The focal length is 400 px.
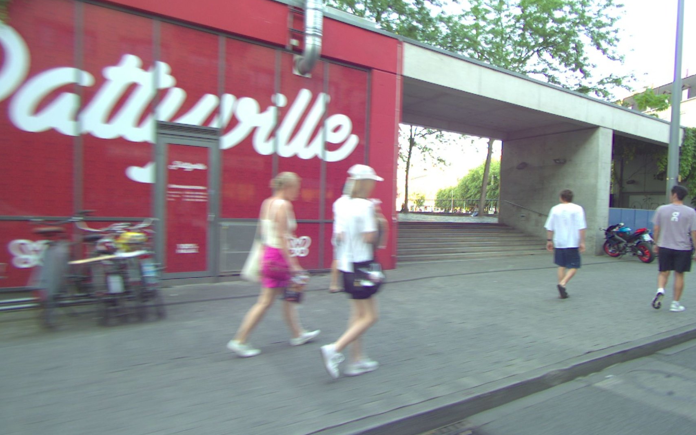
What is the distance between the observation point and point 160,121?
664 centimetres

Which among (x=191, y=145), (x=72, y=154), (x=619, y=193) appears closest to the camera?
(x=72, y=154)

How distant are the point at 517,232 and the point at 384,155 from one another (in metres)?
8.63

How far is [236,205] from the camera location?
289 inches

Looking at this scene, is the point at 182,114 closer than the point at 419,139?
Yes

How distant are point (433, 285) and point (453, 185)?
6450cm

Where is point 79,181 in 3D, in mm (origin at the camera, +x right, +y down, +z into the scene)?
(-4031, -515, 6113)

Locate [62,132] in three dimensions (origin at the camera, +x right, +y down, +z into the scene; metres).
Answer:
(-4.19, -1.20, 5.98)

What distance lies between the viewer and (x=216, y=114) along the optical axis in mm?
7071

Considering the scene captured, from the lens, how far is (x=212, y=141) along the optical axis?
23.1 ft

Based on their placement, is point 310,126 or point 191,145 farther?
point 310,126

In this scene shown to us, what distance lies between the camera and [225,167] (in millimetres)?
7209

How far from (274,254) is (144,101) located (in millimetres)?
4320

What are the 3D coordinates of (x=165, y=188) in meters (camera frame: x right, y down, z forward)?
(-3.02, -0.46, 6.71)

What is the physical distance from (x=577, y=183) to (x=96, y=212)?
1408 centimetres

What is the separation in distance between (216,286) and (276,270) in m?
3.49

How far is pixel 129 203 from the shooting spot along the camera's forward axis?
21.2 feet

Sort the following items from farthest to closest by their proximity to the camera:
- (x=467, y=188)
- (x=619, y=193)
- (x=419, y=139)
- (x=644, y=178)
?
(x=467, y=188) → (x=419, y=139) → (x=619, y=193) → (x=644, y=178)

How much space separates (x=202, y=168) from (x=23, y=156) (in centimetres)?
241

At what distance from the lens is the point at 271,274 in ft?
12.0

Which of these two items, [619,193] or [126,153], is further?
[619,193]

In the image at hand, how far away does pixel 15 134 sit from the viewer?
5.70m

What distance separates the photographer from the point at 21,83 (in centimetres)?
573
